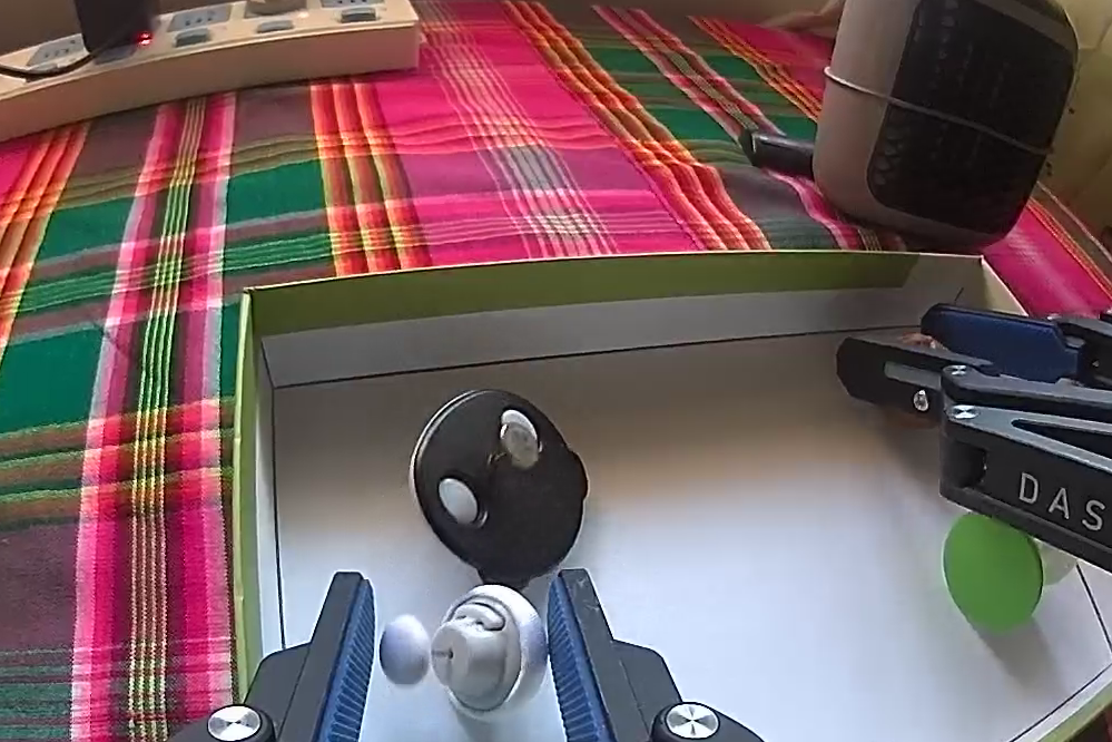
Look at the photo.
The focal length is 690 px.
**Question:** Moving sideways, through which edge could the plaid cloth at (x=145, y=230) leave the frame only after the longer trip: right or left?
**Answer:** Right

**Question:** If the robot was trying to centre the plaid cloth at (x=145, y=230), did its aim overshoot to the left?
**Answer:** No

